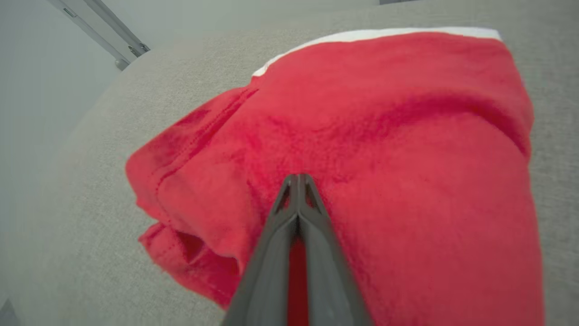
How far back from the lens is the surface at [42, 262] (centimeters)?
roughly 24 centimeters

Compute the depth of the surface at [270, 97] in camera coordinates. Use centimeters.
roughly 14 centimeters

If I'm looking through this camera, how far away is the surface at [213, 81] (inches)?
roughly 11 inches

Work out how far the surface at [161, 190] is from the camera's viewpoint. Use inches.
roughly 5 inches

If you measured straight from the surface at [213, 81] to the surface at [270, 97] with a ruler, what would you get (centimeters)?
roughly 18 centimeters

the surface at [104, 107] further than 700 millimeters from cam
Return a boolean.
false

